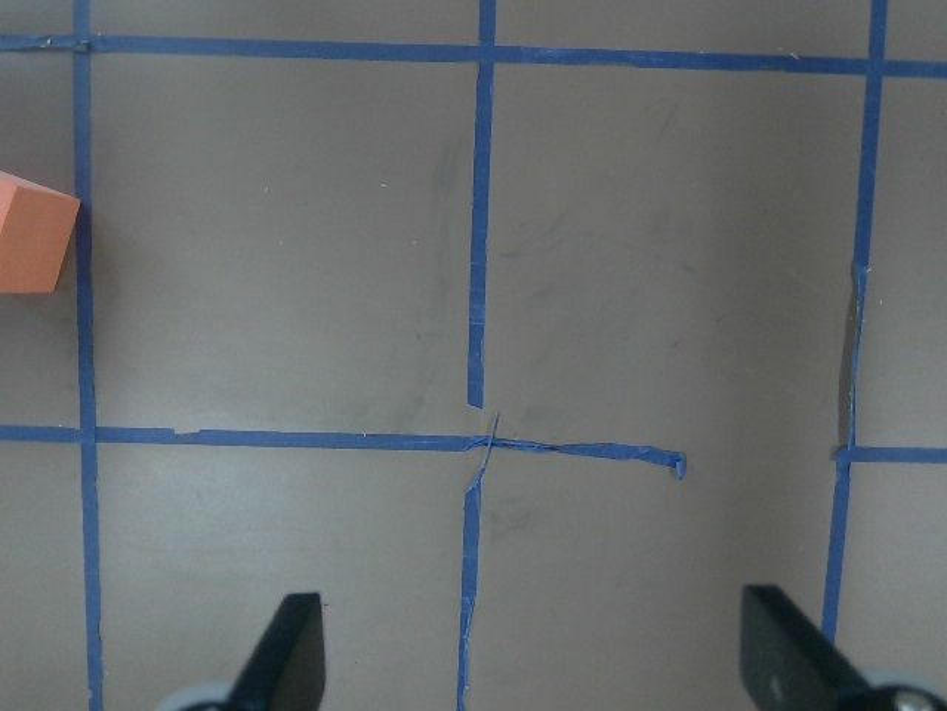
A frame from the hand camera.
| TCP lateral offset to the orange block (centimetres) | 25.9 left |
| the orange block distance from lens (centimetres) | 38.2 |
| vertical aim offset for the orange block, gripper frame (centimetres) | 11.3 up |
